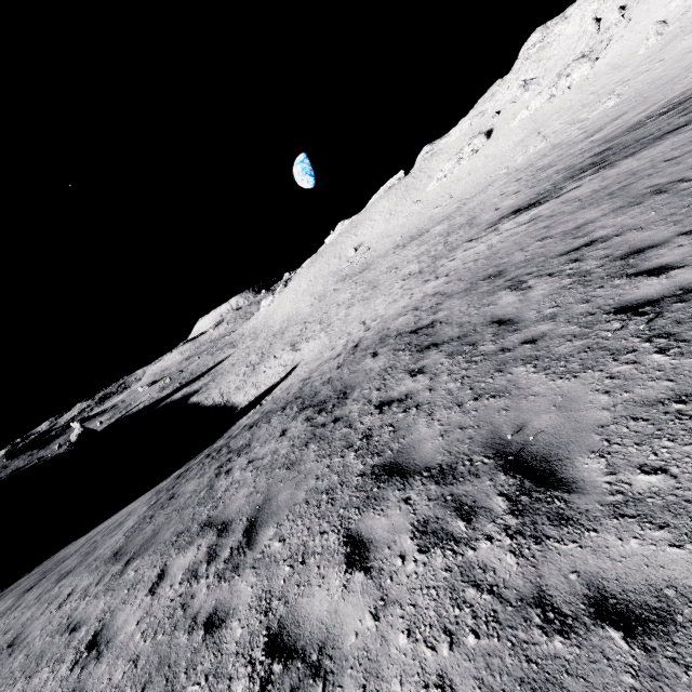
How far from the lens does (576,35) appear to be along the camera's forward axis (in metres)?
49.8

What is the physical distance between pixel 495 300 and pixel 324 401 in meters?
5.05

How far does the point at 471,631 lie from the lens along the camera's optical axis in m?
2.41

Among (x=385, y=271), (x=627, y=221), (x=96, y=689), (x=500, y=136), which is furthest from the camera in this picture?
(x=500, y=136)

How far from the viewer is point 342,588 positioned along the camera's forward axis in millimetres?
3363

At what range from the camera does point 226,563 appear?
4.94m

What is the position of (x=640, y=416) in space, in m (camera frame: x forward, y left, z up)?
(3.13, -2.66, -0.64)

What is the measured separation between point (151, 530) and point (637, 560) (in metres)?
9.81

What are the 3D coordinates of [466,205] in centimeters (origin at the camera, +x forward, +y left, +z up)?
(4456, -1553, 1803)

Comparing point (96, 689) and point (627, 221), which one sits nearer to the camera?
point (96, 689)

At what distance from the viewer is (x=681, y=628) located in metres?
1.86

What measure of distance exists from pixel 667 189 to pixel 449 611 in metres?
10.2

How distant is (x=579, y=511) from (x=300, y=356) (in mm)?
39043

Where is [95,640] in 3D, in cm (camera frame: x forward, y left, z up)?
(522, 378, -444)

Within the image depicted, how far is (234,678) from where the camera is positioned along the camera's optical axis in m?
3.20

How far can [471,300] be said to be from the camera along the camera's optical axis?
9.52m

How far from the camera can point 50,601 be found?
817cm

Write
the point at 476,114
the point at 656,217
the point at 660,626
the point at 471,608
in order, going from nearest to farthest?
1. the point at 660,626
2. the point at 471,608
3. the point at 656,217
4. the point at 476,114

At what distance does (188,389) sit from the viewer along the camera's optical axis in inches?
2928

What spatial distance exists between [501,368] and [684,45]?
1760 inches

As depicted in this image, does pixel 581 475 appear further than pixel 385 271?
No

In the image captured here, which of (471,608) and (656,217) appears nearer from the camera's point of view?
(471,608)

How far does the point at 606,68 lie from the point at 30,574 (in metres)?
65.9
